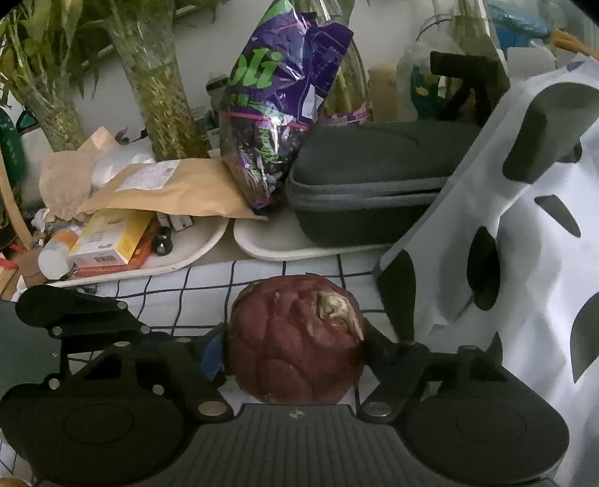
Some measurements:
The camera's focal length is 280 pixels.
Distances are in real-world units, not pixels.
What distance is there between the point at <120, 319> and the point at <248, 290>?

It's about 10.4 cm.

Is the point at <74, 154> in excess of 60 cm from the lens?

nope

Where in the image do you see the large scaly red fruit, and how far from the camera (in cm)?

<296, 341>, 11.4 cm

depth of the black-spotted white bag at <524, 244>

Roughly 9.6 cm.

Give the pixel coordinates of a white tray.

<285, 247>

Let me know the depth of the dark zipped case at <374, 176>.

I'd estimate 17.9 cm.

